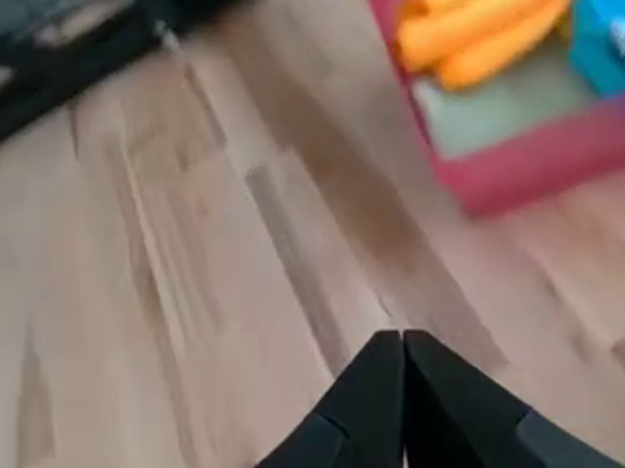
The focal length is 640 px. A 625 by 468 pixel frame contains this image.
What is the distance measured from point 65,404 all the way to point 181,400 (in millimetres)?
91

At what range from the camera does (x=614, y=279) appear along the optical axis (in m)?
0.325

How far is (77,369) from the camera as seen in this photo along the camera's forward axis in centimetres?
44.0

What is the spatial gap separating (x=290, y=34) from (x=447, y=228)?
266 mm

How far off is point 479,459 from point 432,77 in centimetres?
35.3

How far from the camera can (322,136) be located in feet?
1.552

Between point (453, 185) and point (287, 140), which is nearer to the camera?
point (453, 185)

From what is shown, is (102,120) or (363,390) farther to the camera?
(102,120)

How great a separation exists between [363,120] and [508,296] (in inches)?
7.21

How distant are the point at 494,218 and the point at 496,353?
0.087 m

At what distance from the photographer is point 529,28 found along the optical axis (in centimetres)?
36.9

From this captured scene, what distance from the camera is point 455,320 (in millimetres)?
348

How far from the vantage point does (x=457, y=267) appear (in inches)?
14.41

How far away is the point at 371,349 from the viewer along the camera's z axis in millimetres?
96

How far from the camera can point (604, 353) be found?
306mm

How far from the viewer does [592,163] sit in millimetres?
349

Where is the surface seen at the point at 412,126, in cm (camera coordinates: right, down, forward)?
(7.1, -7.5, 44.3)

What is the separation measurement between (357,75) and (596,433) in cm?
31.6

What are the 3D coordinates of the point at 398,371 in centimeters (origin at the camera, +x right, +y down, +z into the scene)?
(1.2, 1.9, 8.7)

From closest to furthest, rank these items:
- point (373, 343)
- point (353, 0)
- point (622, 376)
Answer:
point (373, 343) → point (622, 376) → point (353, 0)

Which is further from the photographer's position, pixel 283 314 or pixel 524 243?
pixel 283 314

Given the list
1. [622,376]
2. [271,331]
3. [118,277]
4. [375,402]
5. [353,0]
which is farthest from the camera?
[353,0]

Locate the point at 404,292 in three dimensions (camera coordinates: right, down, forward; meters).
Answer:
(0.055, 0.035, 0.371)
